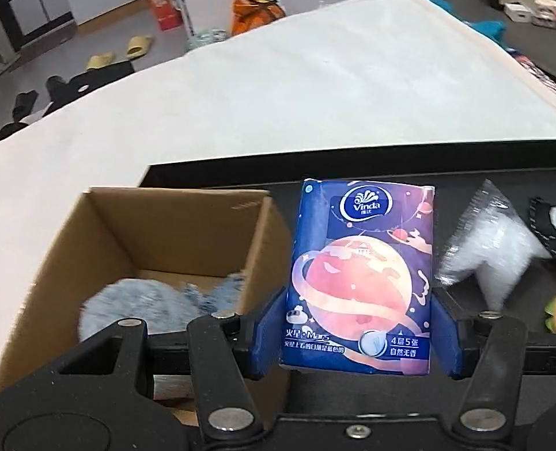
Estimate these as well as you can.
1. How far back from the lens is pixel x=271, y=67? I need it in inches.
22.4 inches.
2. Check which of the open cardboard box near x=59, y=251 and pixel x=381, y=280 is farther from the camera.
The open cardboard box near x=59, y=251.
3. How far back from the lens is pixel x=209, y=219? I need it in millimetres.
287 millimetres.
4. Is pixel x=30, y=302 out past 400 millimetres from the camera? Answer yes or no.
No.
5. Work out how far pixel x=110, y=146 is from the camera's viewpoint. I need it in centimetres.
54.3 centimetres.
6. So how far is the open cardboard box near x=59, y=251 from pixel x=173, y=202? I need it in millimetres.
90 millimetres.
